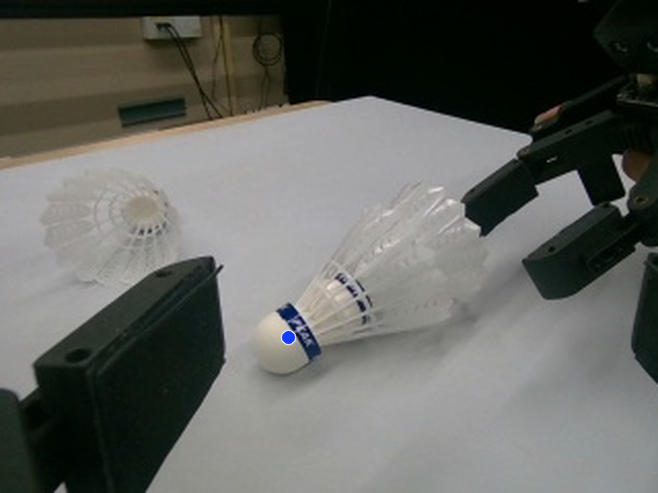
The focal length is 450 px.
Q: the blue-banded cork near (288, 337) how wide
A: 2.7 cm.
